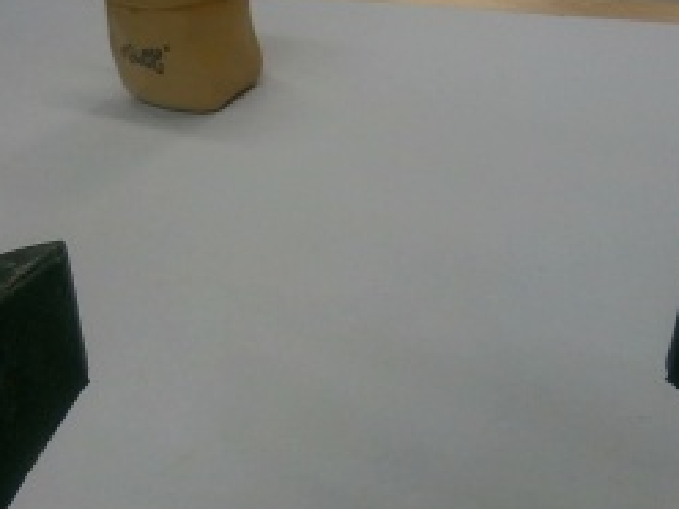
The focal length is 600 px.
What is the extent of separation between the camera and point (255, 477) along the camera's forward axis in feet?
0.525

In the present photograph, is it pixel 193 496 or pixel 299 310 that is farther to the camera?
pixel 299 310

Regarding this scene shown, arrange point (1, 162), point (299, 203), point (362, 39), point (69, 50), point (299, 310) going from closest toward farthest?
point (299, 310) < point (299, 203) < point (1, 162) < point (362, 39) < point (69, 50)

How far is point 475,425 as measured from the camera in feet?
0.539

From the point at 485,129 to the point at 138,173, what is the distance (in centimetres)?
17.0

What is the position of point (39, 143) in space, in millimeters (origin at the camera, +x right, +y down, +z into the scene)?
(-166, -61, 329)

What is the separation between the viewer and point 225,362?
7.62 inches

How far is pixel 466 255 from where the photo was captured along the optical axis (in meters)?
0.218

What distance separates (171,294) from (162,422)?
0.191ft

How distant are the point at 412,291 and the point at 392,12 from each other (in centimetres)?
28.7

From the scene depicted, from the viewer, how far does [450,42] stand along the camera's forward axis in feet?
1.232

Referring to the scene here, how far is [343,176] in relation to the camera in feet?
0.882

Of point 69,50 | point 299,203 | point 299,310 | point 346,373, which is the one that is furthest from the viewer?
point 69,50

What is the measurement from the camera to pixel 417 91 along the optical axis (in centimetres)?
32.7

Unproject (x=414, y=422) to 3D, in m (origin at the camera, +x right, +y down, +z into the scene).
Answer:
(0.021, 0.048, 0.167)

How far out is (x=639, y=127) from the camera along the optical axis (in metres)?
0.270

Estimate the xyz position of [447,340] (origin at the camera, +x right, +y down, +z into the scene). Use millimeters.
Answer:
(34, 27, 188)

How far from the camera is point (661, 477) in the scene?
146 millimetres

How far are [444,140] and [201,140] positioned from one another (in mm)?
125

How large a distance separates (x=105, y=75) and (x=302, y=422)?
0.315 metres

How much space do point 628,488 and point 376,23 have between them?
350 millimetres

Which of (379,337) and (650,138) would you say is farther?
(650,138)

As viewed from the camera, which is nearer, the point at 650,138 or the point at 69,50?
the point at 650,138
